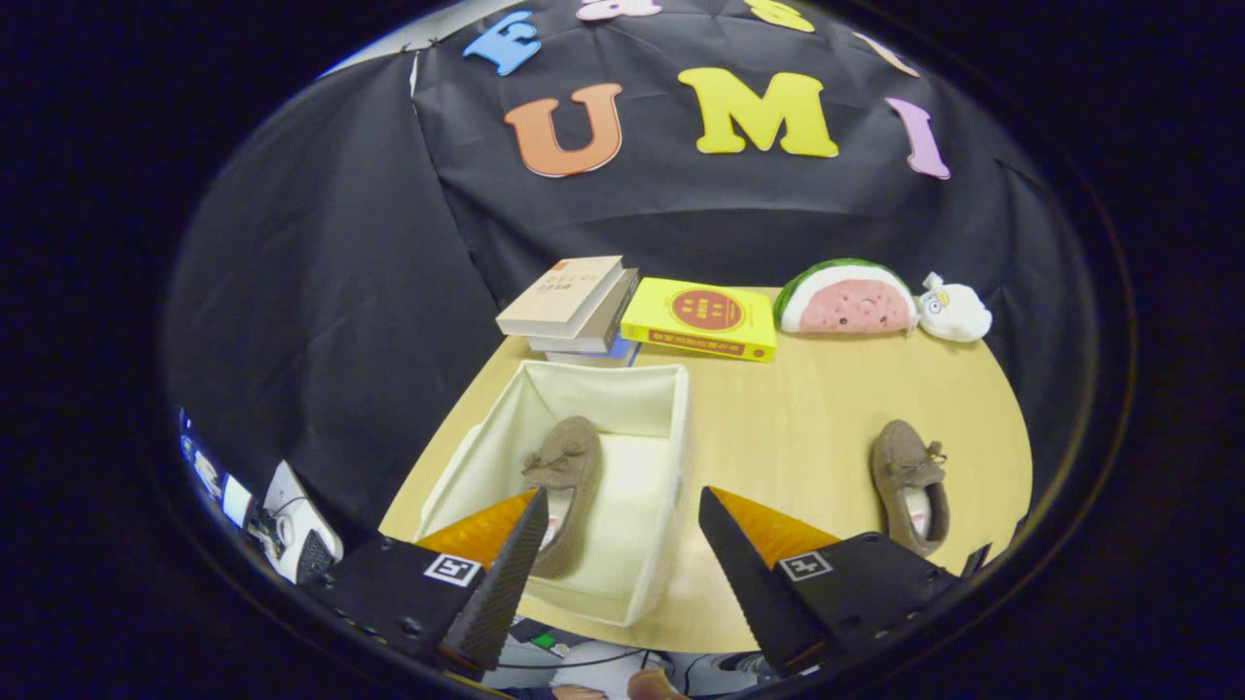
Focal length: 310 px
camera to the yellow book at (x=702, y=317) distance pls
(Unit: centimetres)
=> Approx. 53.7 cm
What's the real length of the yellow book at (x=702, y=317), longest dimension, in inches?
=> Approx. 10.4 in
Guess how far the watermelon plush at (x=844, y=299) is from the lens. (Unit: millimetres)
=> Approx. 456 mm
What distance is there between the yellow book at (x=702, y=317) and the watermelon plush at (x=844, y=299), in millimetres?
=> Approx. 271 mm
